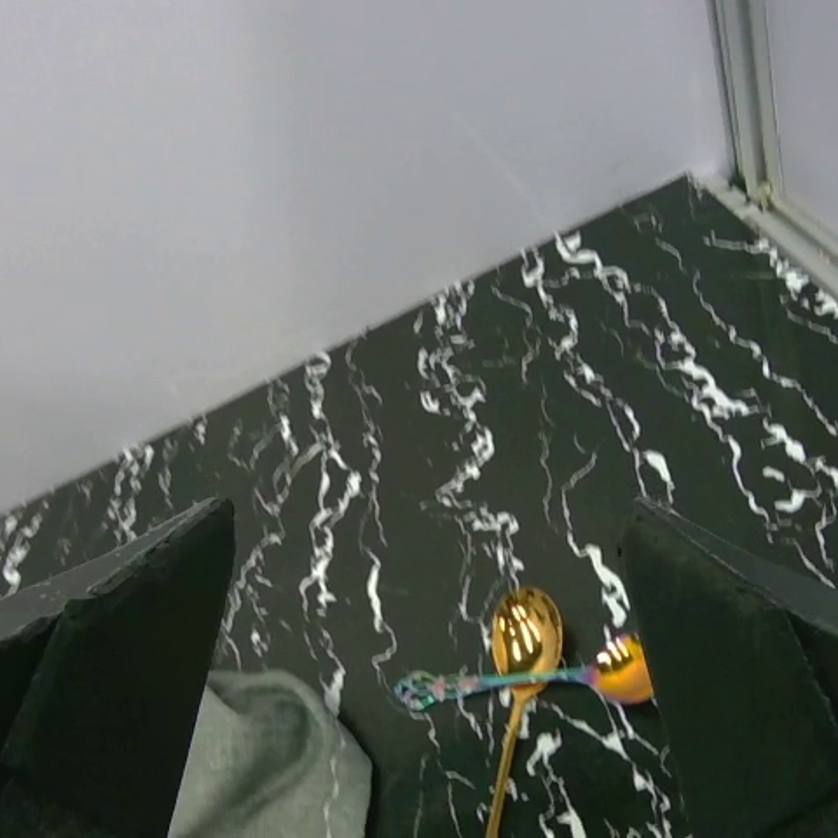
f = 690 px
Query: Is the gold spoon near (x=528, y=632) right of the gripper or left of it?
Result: I'd say right.
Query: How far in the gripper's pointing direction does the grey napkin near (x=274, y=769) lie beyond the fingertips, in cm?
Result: About 1.8 cm, forward only.
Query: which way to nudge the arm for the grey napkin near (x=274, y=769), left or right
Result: Left, as far as I can tell.
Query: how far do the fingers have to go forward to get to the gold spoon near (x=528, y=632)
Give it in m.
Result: I'd say 0.067 m.
